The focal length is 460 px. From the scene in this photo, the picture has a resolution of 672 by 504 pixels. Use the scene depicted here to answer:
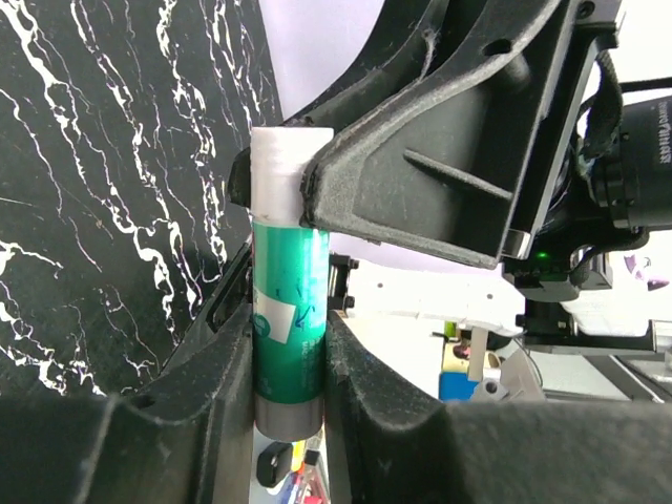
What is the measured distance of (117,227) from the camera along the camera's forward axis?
0.369m

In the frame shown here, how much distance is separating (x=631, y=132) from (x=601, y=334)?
12.50 inches

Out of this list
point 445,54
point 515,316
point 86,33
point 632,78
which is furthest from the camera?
point 632,78

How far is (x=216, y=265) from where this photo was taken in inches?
20.91

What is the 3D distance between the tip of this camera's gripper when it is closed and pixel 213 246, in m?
0.396

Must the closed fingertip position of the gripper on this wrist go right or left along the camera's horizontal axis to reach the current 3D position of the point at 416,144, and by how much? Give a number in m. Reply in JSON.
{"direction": "right", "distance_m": 0.038}

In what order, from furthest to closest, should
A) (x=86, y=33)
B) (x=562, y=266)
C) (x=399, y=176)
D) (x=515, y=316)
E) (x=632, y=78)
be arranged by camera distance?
1. (x=632, y=78)
2. (x=515, y=316)
3. (x=86, y=33)
4. (x=562, y=266)
5. (x=399, y=176)

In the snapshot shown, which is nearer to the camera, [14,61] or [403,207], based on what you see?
[403,207]

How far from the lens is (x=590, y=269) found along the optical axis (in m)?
0.285

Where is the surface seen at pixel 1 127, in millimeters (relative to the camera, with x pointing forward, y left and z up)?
(267, 211, 79)

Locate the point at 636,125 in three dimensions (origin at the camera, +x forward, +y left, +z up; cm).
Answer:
(20.7, -13.0, 5.5)

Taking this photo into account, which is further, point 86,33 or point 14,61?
point 86,33

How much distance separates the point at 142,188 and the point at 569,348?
45.2cm

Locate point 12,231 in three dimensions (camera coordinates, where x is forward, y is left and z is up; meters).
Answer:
(0.275, 0.210, 0.013)

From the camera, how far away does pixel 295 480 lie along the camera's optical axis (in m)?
0.804

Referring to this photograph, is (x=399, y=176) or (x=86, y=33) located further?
(x=86, y=33)

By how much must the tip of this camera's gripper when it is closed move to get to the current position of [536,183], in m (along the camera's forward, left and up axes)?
(0.015, -0.085, 0.043)

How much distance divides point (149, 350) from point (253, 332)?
0.340m

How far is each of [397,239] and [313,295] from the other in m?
0.028

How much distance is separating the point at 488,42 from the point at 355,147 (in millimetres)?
61

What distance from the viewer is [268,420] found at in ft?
0.392

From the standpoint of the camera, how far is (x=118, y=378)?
0.378 ft

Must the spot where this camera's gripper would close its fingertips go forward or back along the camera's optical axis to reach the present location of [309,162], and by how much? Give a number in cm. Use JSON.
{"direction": "back", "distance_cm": 4.4}

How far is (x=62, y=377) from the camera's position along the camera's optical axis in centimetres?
8.7

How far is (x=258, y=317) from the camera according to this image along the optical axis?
11.6 cm

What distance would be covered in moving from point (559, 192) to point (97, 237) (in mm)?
320

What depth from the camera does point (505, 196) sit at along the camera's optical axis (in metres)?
0.147
